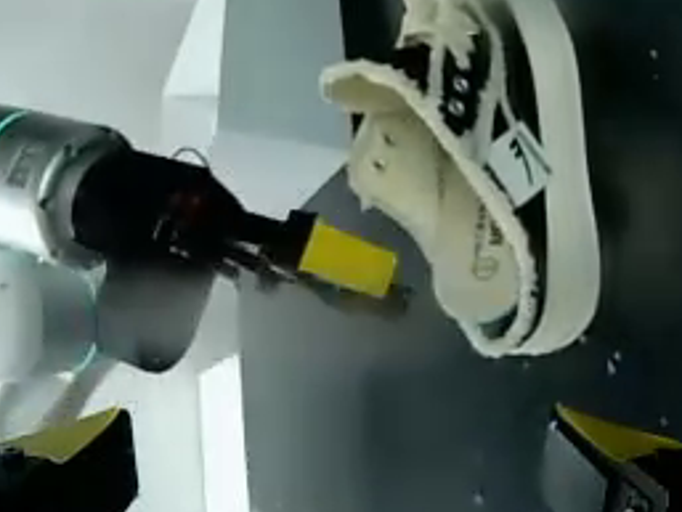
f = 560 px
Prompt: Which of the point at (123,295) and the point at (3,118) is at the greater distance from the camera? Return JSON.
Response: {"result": "point at (3,118)"}

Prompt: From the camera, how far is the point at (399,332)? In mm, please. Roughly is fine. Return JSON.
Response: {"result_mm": 448}

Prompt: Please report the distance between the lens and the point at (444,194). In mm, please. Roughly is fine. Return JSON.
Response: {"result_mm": 306}

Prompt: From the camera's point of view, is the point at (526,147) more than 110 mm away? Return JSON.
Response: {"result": true}

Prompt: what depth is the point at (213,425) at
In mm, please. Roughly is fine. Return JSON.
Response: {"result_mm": 1460}

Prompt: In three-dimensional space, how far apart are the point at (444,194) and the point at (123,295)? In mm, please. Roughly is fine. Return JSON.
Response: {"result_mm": 182}

